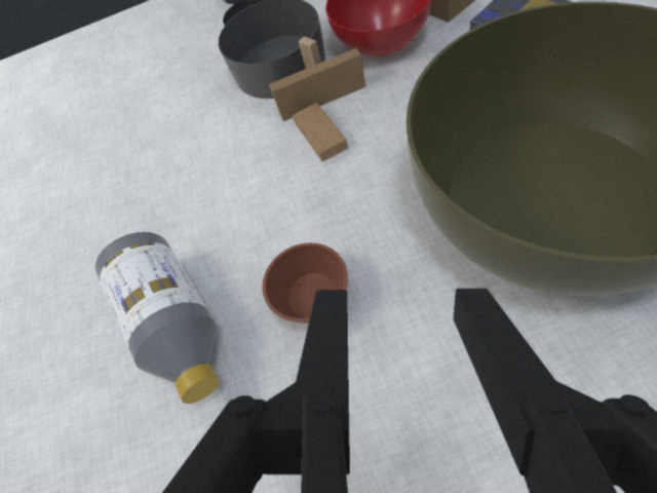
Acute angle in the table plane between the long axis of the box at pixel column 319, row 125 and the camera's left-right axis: 63°
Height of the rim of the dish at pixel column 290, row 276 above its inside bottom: 1.1 inches
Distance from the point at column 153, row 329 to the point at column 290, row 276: 4.8 inches
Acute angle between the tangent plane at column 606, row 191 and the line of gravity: 90°
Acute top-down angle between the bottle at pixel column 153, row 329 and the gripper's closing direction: 55°
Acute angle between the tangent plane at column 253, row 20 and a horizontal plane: 88°
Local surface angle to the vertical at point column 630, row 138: 39°
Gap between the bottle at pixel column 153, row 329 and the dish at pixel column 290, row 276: 1.8 inches
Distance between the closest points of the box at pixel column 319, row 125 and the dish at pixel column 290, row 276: 4.7 inches
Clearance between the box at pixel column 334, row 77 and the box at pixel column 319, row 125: 0.3 inches
